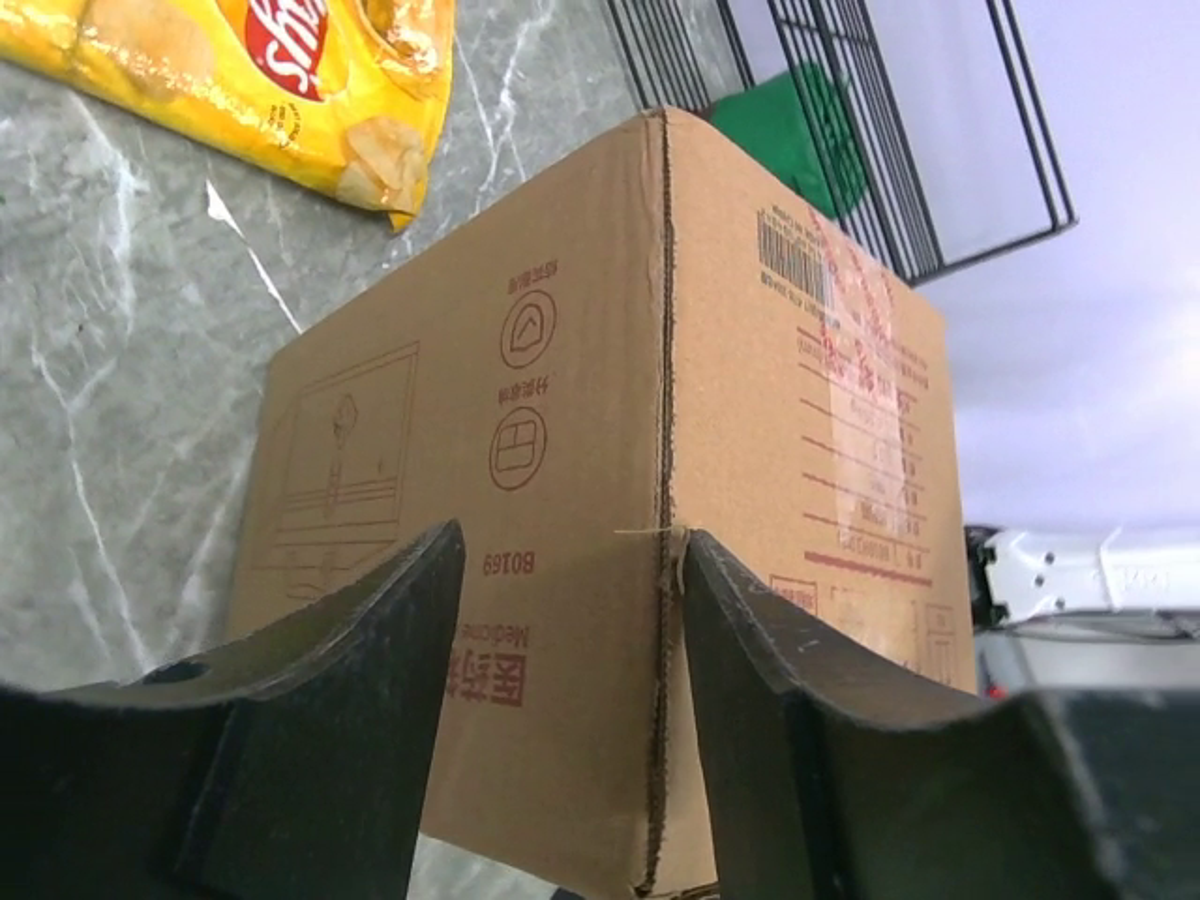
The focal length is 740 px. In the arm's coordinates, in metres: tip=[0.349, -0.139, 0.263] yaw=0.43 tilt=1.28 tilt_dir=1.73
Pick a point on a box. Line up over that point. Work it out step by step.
Box: at (647, 351)
Spot straight below the gripper: (210, 608)
Offset right in the picture ≈ 0.012 m
Offset up in the picture ≈ 0.042 m
Picture right, in the arm's axes = (cos(yaw), sin(yaw)) = (cos(0.43), sin(0.43)) = (0.909, 0.417)
Picture up, in the arm's axes = (-sin(yaw), cos(yaw)) = (-0.417, 0.909)
Move = offset right × picture right + offset up × picture up = 0.012 × (0.909, 0.417) + 0.042 × (-0.417, 0.909) = (-0.007, 0.043) m
Goal = tip + move = (0.349, -0.139) + (-0.007, 0.043) = (0.342, -0.096) m
Distance to move = √((-0.007)² + 0.043²) = 0.044 m
Already lined up (within 0.02 m)? 0.044 ≥ 0.02, so no
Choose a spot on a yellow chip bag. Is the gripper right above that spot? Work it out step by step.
Yellow chip bag: at (327, 92)
Spot straight below the gripper: (210, 608)
Offset right in the picture ≈ 0.005 m
Offset up in the picture ≈ 0.265 m
Picture right, in the arm's axes = (cos(yaw), sin(yaw)) = (cos(0.43), sin(0.43)) = (0.909, 0.417)
Picture up, in the arm's axes = (-sin(yaw), cos(yaw)) = (-0.417, 0.909)
Move = offset right × picture right + offset up × picture up = 0.005 × (0.909, 0.417) + 0.265 × (-0.417, 0.909) = (-0.106, 0.243) m
Goal = tip + move = (0.349, -0.139) + (-0.106, 0.243) = (0.243, 0.104) m
Distance to move = √((-0.106)² + 0.243²) = 0.265 m
Lined up (within 0.02 m)? 0.265 ≥ 0.02, so no
